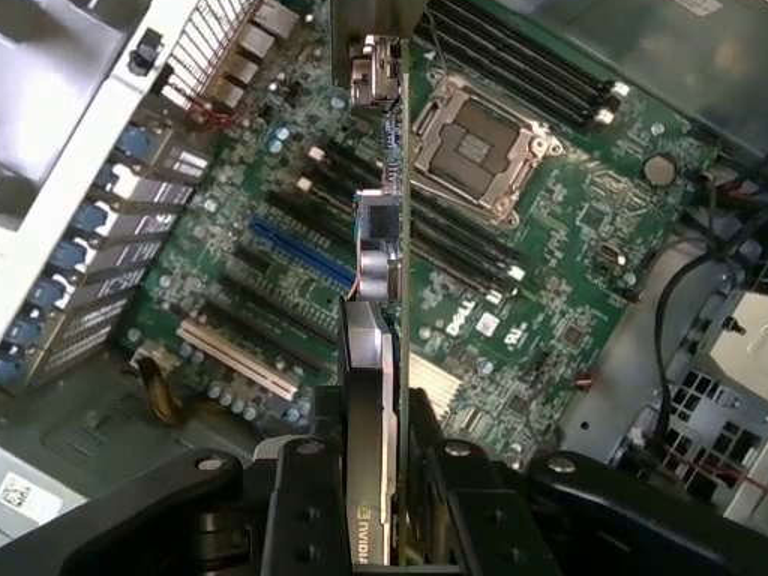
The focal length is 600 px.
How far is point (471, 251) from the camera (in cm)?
38.6
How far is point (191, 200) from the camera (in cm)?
39.1
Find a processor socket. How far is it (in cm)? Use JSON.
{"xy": [482, 149], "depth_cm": 38.7}
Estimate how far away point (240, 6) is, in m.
0.335
